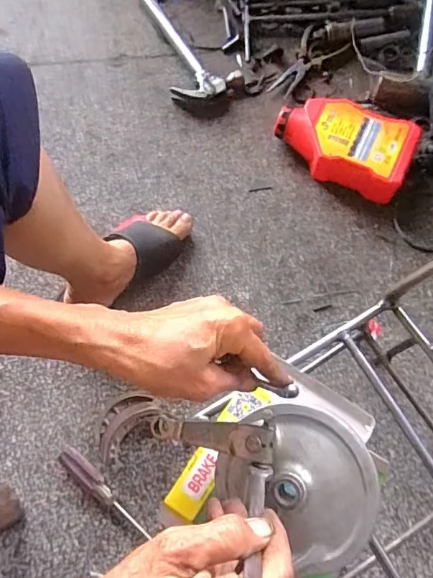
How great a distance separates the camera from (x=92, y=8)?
925mm

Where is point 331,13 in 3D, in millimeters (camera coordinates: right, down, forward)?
(208, -500, 868)

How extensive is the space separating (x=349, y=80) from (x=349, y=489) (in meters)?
0.710

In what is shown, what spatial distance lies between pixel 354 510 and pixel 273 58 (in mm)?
751

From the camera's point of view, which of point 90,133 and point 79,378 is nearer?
point 79,378

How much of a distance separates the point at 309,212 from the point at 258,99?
9.27 inches

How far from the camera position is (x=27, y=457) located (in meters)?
0.640

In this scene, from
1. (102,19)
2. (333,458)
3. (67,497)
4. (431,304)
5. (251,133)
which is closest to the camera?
(333,458)

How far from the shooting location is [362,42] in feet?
2.775

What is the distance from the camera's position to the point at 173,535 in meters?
0.265

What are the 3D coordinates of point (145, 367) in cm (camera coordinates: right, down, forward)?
(-4.4, 4.8, 29.4)

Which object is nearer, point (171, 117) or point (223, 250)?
point (223, 250)

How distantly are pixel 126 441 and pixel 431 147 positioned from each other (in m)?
0.643

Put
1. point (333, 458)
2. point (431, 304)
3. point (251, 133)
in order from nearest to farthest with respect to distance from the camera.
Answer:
point (333, 458) → point (431, 304) → point (251, 133)

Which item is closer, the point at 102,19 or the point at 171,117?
the point at 171,117

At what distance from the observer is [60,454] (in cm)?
63.4

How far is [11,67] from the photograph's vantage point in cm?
32.4

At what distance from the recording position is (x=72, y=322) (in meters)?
0.288

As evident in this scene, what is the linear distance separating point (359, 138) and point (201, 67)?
0.310 metres

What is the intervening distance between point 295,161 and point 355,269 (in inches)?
8.33

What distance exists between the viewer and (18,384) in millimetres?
675

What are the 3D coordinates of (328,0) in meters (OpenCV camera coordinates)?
(0.207, -0.533, 0.884)

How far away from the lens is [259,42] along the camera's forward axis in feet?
2.824
